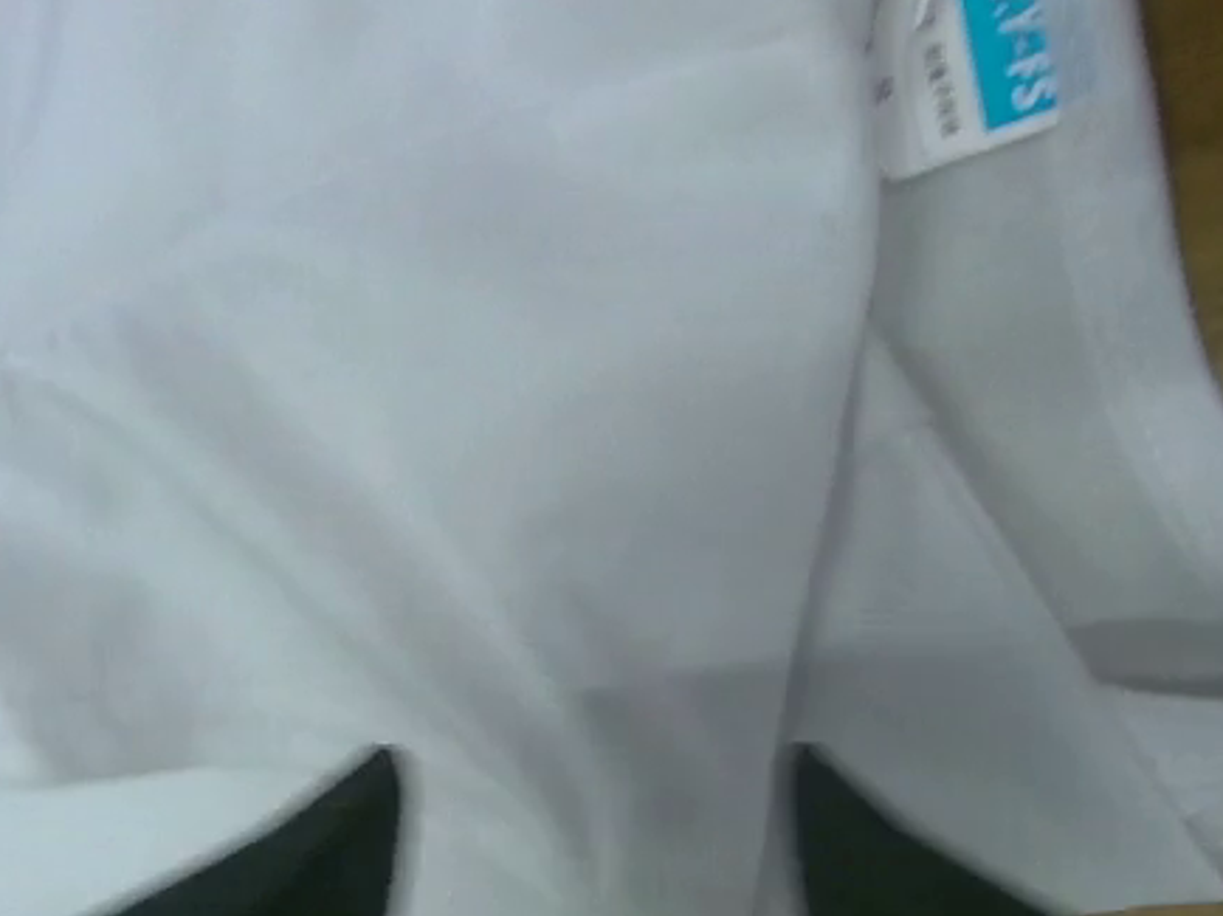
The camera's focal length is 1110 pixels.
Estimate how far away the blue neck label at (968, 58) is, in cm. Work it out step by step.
Actual size ≈ 2.3 cm
Endpoints: (881, 75), (1053, 43)
Size in pixels = √((1053 - 881)² + (75 - 43)²) = 175 px
Distance from the camera = focal length · actual size / size in pixels = 1110 · 2.3 / 175 = 14.6 cm
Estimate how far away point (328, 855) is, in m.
0.109
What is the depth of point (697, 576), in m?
0.184
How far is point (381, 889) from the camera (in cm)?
13.2
